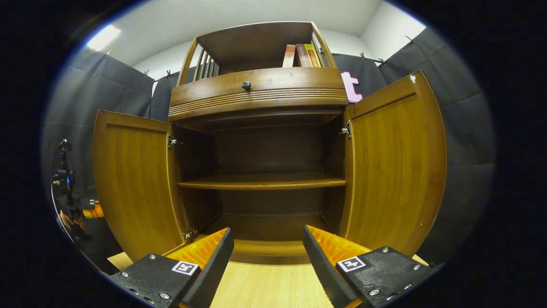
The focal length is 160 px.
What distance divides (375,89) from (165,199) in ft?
4.742

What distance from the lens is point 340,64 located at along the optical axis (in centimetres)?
92.5

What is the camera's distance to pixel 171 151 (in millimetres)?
433

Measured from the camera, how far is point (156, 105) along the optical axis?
1017mm

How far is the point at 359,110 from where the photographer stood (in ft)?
1.036

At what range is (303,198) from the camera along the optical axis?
794 millimetres

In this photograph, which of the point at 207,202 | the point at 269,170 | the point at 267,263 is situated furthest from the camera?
the point at 269,170

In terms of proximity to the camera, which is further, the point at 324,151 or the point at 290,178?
the point at 324,151

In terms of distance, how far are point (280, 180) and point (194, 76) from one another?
651mm

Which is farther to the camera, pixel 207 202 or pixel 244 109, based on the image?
pixel 207 202

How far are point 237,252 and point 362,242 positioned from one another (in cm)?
42.8

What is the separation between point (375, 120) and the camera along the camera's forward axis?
0.263 metres

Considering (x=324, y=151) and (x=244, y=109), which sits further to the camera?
(x=324, y=151)

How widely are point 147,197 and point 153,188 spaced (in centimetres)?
3.5

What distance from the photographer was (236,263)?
450mm

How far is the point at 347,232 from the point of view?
14.19 inches

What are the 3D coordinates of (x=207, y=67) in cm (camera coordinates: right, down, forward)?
(-36.7, -57.1, 68.6)

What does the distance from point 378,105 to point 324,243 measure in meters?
0.295

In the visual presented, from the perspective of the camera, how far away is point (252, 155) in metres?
0.809

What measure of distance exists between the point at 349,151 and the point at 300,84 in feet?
0.824

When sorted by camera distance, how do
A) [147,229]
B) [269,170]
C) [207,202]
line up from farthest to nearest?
[269,170]
[207,202]
[147,229]

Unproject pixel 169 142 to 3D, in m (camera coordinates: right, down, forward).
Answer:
(-0.345, -0.048, 0.423)

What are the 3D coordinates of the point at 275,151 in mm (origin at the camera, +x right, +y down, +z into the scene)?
(12, -14, 802)
